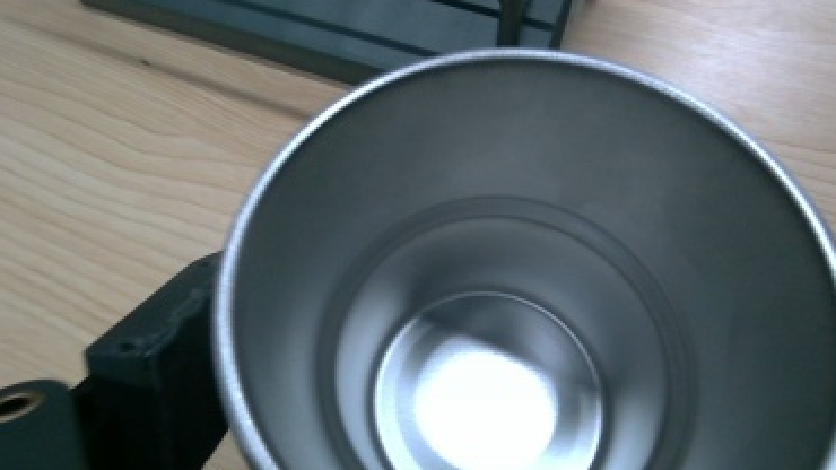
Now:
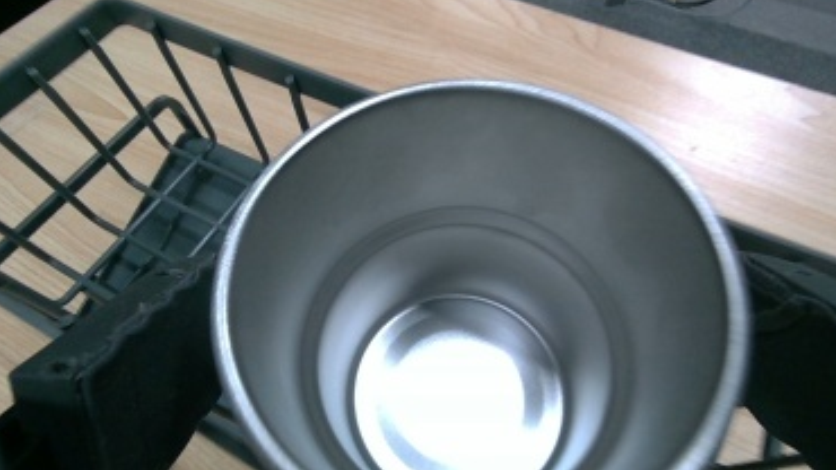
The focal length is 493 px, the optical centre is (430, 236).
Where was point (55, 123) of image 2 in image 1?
out of view
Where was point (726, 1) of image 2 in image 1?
out of view
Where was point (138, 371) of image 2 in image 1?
on the gripper
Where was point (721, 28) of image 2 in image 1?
out of view
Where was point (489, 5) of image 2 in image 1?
out of view
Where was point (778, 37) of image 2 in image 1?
out of view
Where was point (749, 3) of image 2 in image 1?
out of view
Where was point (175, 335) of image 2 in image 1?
on the gripper
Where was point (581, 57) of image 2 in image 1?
out of view
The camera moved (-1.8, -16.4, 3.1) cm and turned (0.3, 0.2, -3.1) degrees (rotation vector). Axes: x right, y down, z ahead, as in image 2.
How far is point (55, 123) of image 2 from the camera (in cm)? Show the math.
Same point in image 1: out of view, so can't triangulate
Depth by eye ≈ 27.1 cm
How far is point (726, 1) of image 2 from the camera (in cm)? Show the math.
Same point in image 1: out of view, so can't triangulate
Depth by eye ≈ 130.0 cm
